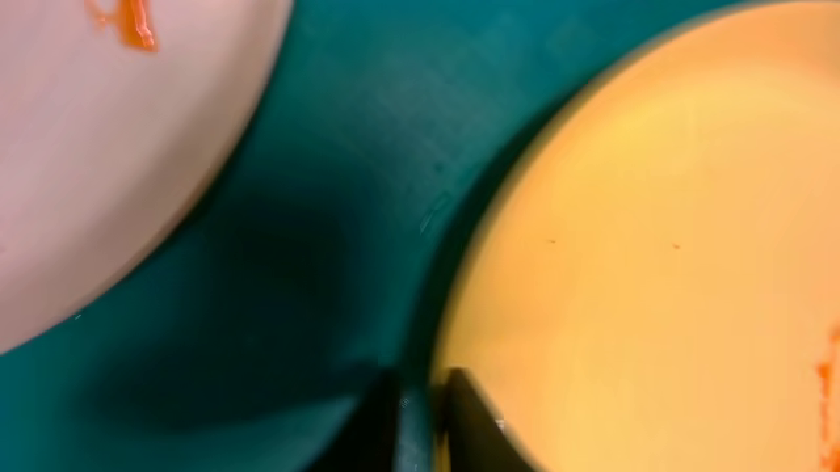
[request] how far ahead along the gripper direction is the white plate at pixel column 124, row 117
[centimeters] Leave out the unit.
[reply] 1.6
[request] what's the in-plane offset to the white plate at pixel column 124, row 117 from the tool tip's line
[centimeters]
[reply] 5.9 to the left and 5.6 up
